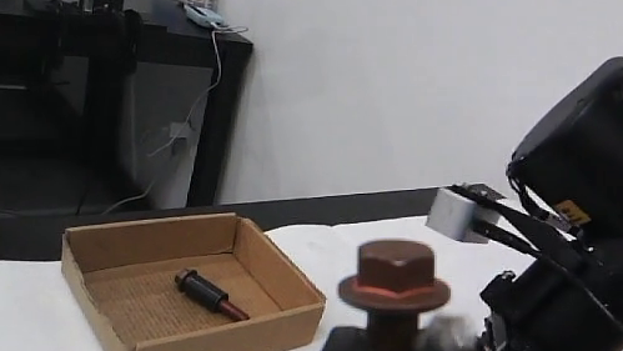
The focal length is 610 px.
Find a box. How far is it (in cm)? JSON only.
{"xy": [216, 345], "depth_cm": 43.8}
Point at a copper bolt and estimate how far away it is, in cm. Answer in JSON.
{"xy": [390, 302], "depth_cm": 9.9}
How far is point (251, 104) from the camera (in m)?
1.46
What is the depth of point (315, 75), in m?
1.27
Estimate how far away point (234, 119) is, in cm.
152.6
